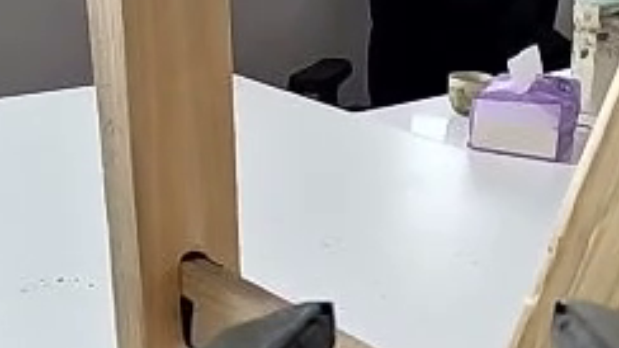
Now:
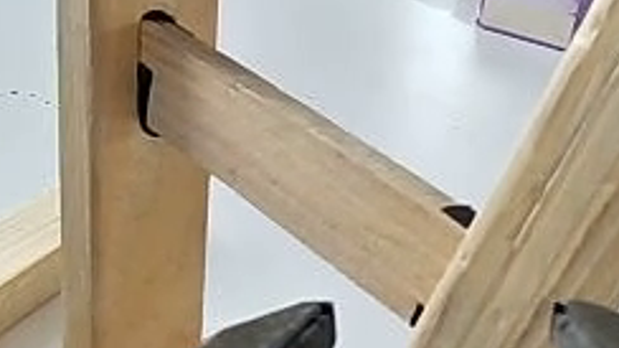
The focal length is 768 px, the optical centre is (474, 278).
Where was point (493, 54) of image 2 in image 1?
[486, 173]
